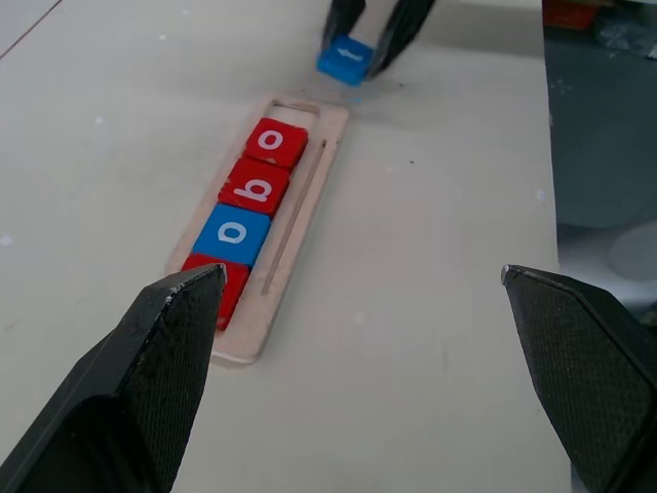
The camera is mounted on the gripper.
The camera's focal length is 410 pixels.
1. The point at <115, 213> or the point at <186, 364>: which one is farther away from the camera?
the point at <115, 213>
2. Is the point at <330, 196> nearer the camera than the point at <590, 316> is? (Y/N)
N
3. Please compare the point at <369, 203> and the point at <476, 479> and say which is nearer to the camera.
the point at <476, 479>
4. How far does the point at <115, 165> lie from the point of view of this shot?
0.231 metres
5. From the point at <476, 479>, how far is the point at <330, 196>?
0.148 metres
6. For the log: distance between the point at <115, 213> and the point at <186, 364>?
0.168 metres
